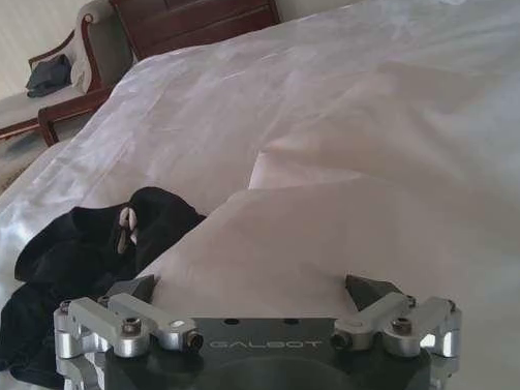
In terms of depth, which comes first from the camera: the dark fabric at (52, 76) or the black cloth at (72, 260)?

The black cloth

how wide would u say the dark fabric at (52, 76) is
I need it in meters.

0.254 meters

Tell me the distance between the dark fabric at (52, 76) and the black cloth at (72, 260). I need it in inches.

126.5 inches

